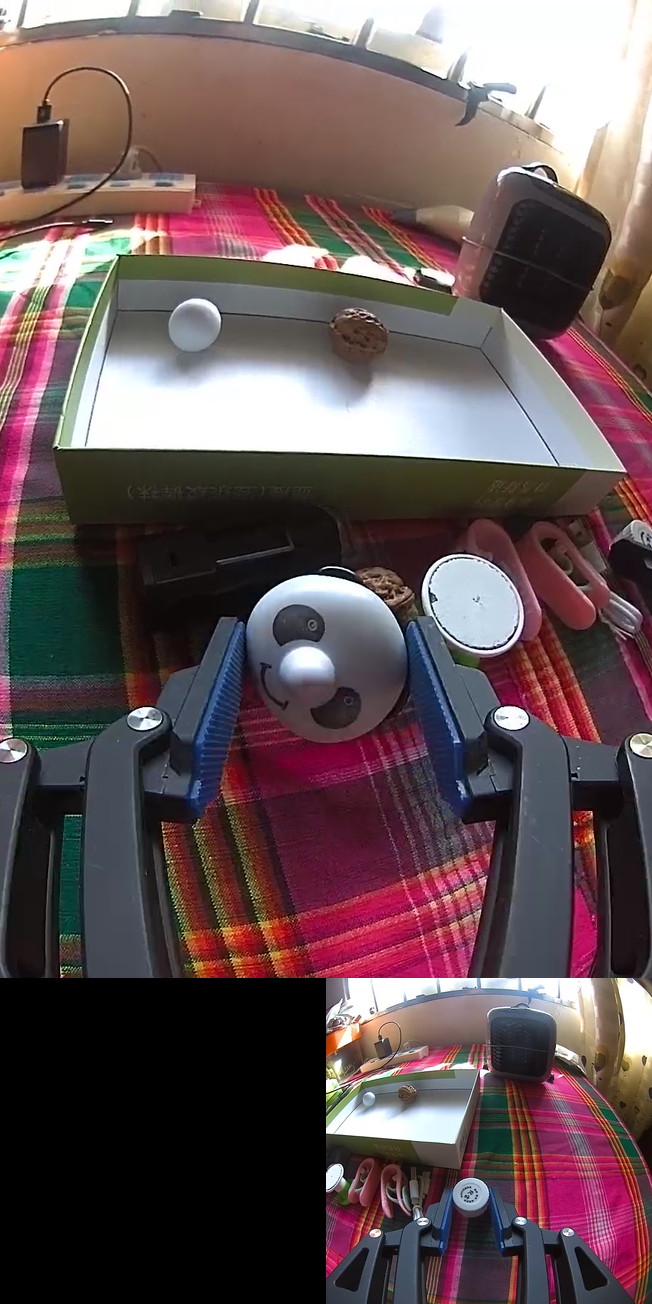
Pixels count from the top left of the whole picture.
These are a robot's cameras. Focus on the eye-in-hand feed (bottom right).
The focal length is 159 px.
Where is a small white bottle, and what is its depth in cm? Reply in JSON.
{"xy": [470, 1196], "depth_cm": 10.9}
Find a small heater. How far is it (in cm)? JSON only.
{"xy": [522, 1045], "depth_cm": 19.5}
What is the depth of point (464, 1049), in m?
0.423
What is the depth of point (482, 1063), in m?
0.322
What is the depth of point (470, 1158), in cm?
15.4
